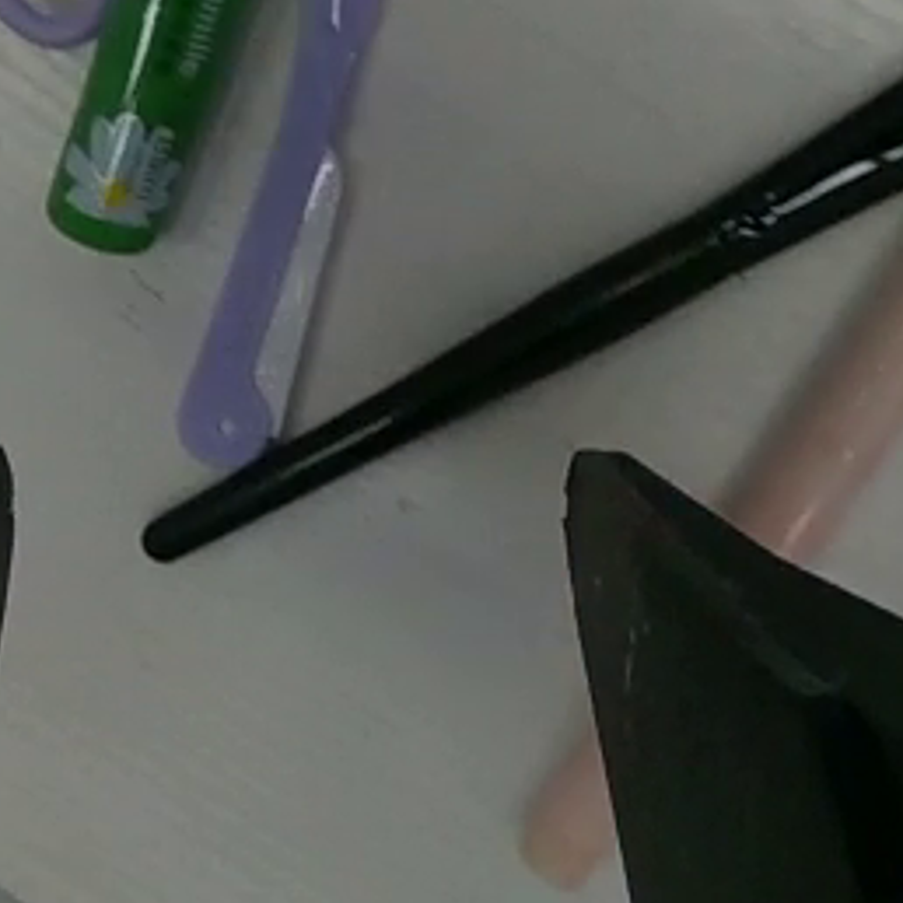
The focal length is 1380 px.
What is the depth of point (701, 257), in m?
0.197
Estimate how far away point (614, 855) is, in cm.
22.8
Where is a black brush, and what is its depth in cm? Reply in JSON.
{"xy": [701, 267], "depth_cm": 19.7}
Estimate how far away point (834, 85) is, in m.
0.197
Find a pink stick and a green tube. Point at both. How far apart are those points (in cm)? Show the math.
Pink stick: at (841, 421), depth ≈ 20.2 cm
Green tube: at (180, 19), depth ≈ 19.6 cm
Offset across the image ≈ 11.3 cm
Depth offset = 20.2 - 19.6 = 0.6 cm
Distance = sqrt(offset across the image^2 + depth offset^2) = sqrt(11.3^2 + 0.6^2) = 11.3 cm
